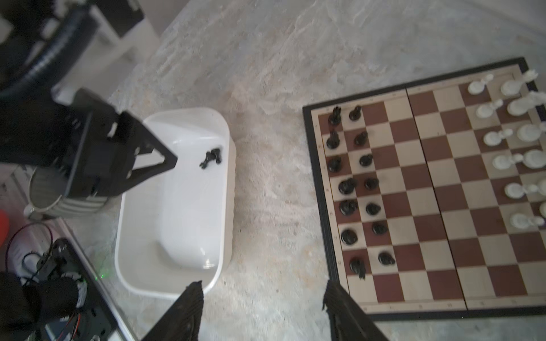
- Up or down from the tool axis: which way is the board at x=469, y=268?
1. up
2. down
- 2.
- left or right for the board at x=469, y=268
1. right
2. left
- 1.
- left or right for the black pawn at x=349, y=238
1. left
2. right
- 2.
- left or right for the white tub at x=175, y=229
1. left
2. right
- 1.
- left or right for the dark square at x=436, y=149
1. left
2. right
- 2.
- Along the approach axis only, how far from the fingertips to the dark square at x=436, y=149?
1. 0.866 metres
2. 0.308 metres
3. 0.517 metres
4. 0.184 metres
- 4.
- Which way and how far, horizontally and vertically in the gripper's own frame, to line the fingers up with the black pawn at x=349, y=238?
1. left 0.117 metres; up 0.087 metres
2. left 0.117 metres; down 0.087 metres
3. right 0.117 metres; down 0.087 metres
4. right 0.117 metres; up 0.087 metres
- 3.
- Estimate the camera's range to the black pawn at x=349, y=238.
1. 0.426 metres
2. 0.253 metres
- 2.
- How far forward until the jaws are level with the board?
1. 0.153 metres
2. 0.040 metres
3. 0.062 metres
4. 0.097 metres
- 4.
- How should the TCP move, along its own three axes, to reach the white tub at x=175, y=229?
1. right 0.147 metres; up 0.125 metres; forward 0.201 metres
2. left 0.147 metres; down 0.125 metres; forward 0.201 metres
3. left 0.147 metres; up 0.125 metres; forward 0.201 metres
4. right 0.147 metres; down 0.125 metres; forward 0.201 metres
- 2.
